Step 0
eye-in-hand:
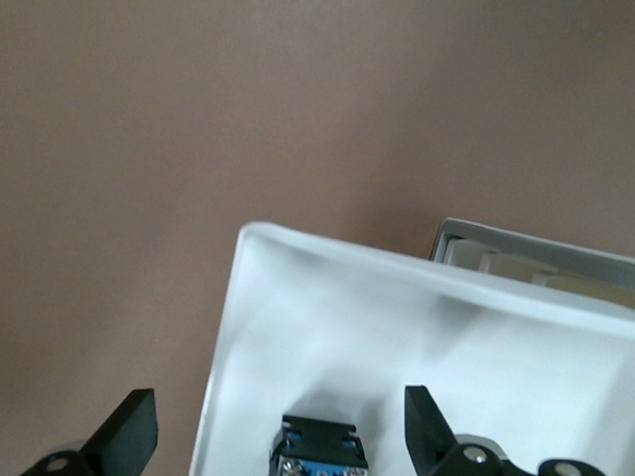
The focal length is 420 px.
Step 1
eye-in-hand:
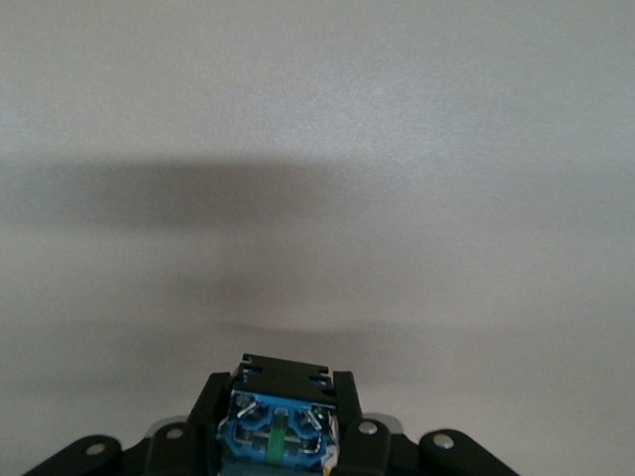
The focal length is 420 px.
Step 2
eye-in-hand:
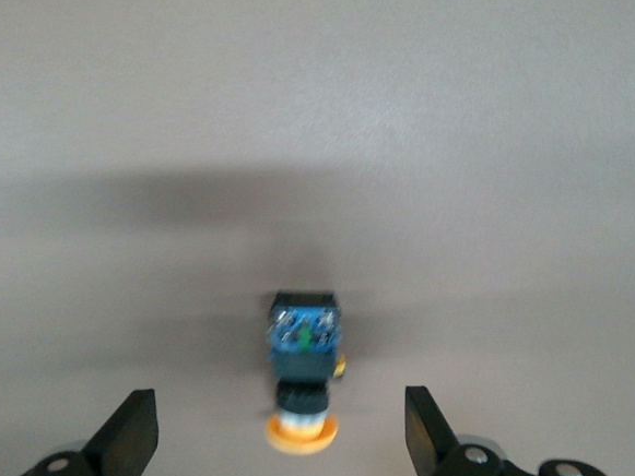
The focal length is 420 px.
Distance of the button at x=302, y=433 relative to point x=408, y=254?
roughly 0.110 m

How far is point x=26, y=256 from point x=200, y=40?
roughly 0.144 m

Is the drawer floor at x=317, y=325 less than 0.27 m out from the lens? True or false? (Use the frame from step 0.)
true

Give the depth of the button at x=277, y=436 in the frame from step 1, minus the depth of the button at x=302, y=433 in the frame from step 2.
-0.090 m

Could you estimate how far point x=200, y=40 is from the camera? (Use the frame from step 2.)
roughly 0.203 m

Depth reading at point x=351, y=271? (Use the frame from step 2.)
roughly 0.230 m

